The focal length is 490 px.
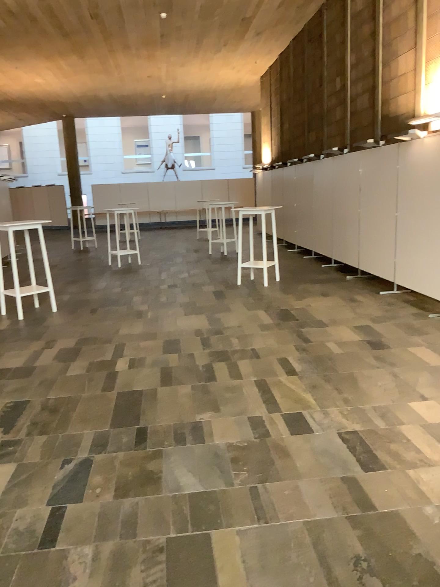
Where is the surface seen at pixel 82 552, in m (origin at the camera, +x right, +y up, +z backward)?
(-0.57, -1.12, -2.06)

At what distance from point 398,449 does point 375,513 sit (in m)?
0.61

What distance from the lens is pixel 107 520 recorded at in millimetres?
2242

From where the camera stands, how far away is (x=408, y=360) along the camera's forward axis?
4047mm

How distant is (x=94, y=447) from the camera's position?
2.90 meters

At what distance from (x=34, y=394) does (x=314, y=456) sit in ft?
7.16

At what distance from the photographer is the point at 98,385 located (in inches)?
150

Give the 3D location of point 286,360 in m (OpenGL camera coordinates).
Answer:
(0.58, -0.63, -4.20)

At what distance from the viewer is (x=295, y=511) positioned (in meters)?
2.25

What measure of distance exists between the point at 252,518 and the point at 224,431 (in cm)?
84

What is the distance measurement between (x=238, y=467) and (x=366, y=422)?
0.94 metres

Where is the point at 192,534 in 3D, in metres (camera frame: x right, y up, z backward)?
(-0.12, -1.08, -2.12)

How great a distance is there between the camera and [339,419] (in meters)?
3.11

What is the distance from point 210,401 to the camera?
3459 mm

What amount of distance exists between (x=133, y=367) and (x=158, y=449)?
1.41 m

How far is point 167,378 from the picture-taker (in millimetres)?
3906

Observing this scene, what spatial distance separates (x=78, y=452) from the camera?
286 centimetres
